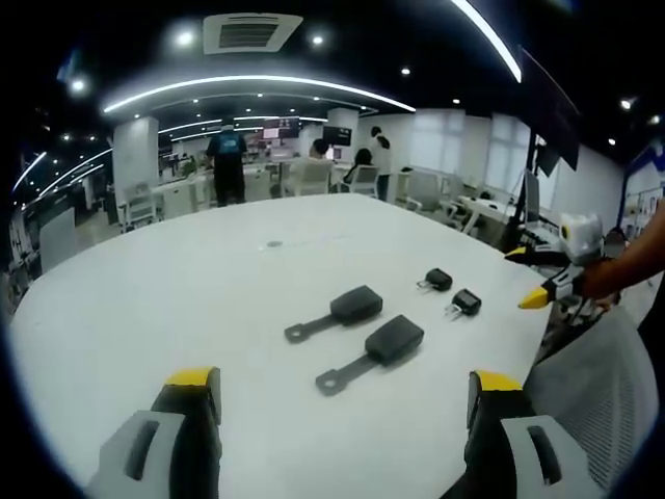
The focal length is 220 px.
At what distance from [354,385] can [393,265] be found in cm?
32.7

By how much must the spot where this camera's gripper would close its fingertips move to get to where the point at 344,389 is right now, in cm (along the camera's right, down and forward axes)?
(0.0, 7.9, 11.0)

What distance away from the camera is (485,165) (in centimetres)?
365.0

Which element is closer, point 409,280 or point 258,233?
point 409,280

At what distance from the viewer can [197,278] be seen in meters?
0.389

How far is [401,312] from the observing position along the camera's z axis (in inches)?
14.03

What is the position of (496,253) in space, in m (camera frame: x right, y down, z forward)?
(0.568, -0.057, 0.665)

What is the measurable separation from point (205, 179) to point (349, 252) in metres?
2.725

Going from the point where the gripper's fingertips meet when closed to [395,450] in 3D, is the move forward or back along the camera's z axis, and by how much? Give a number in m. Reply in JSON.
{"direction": "forward", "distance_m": 0.042}

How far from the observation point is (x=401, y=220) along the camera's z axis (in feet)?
2.853

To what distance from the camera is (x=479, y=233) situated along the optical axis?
2660mm

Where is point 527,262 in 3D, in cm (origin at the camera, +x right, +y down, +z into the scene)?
(33.5, -1.1, 29.4)

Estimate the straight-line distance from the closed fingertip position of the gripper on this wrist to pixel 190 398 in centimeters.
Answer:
8.4

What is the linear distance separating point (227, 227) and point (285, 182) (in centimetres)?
270.5

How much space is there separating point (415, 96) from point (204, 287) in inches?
234.29

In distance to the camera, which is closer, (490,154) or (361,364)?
(361,364)

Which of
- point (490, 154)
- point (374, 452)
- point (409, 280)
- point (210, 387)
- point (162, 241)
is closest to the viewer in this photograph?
point (210, 387)

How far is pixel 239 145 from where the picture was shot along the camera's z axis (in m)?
2.215

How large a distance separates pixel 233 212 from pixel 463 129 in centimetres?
535.3

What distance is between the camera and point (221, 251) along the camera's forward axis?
1.668ft

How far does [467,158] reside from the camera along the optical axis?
155.10 inches

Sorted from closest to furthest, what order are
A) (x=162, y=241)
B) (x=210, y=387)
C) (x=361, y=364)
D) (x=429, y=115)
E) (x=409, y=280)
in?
(x=210, y=387) → (x=361, y=364) → (x=409, y=280) → (x=162, y=241) → (x=429, y=115)

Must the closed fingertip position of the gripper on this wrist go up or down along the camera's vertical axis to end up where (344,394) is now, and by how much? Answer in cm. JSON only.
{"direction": "down", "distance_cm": 8.2}

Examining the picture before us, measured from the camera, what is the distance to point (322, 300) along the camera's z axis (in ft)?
1.214

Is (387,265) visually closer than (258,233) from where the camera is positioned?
Yes

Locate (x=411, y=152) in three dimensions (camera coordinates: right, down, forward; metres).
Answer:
(1.863, -3.074, 5.035)

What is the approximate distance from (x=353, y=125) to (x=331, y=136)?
2287 millimetres
